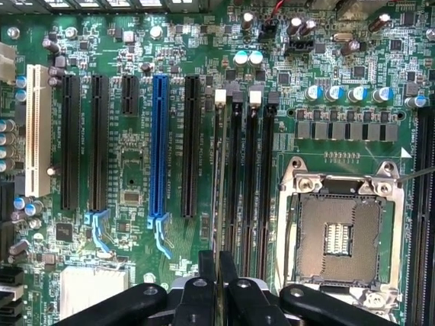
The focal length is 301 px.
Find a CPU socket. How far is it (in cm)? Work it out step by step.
Location: (340, 235)
Opposite edges: (276, 232), (401, 239)
Size in the image = √((401 − 276)² + (239 − 232)²) = 125 px
True size ≈ 7.8 cm
Depth = focal length × true size / size in the image = 301 × 7.8 / 125 = 18.8 cm
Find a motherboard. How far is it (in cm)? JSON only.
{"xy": [132, 181], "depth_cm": 20.3}
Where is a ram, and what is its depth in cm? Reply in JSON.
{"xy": [215, 243], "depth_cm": 19.4}
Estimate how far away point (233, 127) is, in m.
0.193
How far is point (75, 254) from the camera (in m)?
0.210
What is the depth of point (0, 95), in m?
0.210
